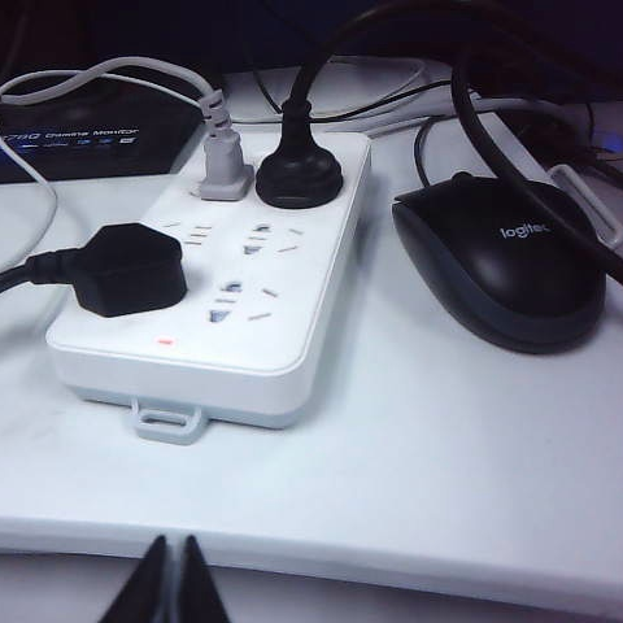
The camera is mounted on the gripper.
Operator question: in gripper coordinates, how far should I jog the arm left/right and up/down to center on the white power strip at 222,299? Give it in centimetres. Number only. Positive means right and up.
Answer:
(0.4, -2.4)
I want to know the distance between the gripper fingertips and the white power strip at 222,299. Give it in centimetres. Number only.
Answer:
12.1
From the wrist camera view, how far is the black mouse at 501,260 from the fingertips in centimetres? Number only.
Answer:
16.5
